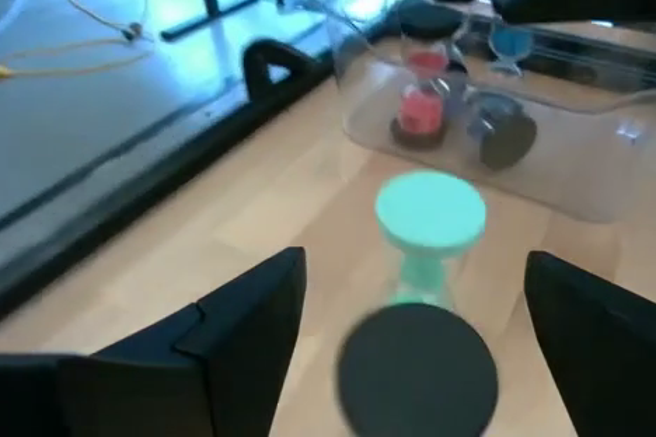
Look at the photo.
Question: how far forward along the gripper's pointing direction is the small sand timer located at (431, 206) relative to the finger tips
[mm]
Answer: 73mm

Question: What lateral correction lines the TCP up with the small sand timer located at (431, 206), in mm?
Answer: right 14mm

